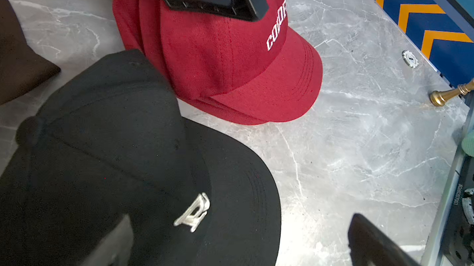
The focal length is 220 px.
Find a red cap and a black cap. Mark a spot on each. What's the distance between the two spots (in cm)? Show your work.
Red cap: at (241, 68), depth ≈ 22.0 cm
Black cap: at (111, 157), depth ≈ 12.7 cm
Difference across the image ≈ 9.5 cm
Depth difference = 22.0 - 12.7 = 9.3 cm
Distance = √(difference across the image² + depth difference²) = √(9.5² + 9.3²) = 13.3 cm
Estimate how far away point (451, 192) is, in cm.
36.3
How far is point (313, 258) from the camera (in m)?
0.248
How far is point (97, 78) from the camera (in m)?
0.151
